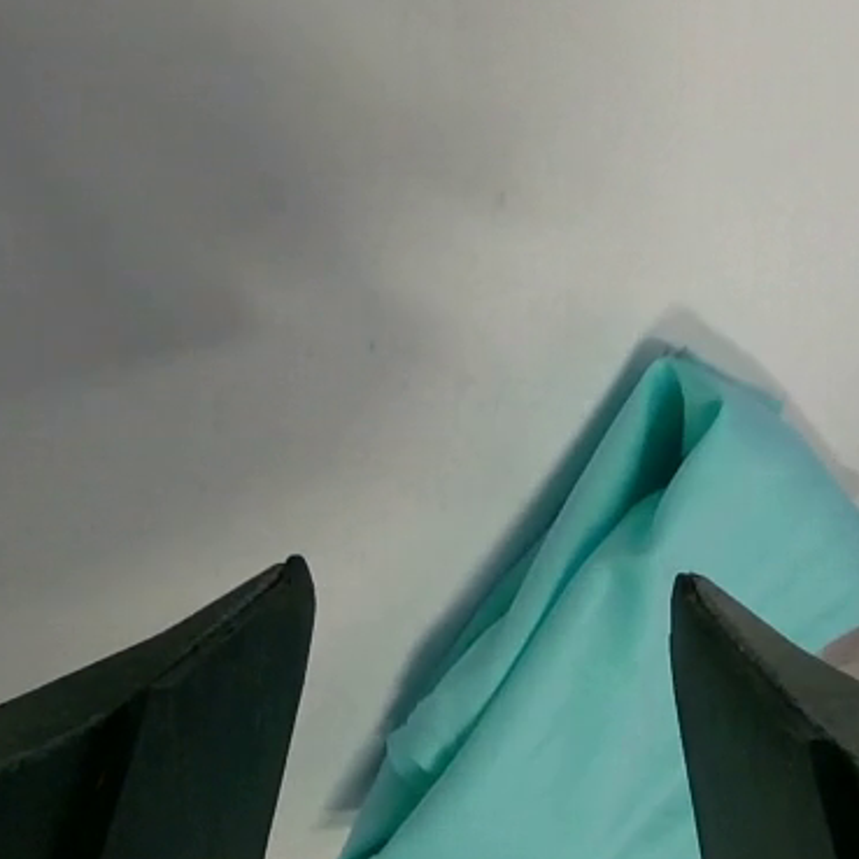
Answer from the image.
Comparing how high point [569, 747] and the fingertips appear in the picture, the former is lower.
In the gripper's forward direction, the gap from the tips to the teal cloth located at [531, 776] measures 35 millimeters.
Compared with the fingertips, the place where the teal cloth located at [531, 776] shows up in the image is lower.
